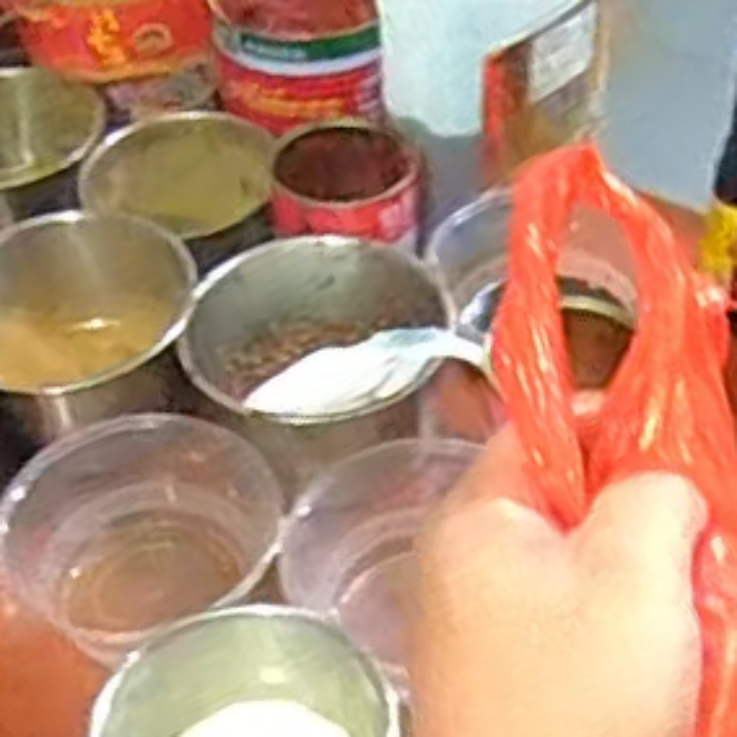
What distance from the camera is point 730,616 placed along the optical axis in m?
0.324

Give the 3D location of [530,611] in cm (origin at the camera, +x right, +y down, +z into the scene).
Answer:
(3.3, 4.9, 29.2)

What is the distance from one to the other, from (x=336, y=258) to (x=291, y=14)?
0.262 m

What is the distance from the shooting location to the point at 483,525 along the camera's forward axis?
323mm

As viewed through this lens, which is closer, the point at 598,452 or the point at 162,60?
the point at 598,452

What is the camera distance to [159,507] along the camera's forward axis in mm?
897

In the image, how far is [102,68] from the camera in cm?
116.8

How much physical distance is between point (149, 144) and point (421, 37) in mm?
246

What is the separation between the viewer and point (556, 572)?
0.983 feet

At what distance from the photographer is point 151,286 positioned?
1044 mm

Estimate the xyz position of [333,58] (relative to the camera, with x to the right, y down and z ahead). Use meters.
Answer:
(-0.026, -0.228, 1.083)

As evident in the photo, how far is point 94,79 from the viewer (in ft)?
3.843

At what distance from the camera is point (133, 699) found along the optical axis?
2.545 feet

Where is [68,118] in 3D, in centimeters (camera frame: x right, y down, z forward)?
(-24.4, -20.3, 118.4)

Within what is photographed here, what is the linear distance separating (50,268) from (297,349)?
0.178 metres

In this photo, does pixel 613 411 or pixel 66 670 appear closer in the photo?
pixel 613 411

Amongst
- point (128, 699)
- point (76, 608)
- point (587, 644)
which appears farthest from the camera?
point (76, 608)

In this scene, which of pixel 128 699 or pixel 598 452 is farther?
pixel 128 699

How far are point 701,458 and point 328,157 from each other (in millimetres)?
758

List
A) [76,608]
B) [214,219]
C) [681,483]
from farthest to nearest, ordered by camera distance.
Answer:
[214,219] → [76,608] → [681,483]

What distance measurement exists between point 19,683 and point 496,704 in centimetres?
64.7

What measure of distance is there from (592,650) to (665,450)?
6.0cm

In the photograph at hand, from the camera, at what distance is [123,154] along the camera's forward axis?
3.598 ft
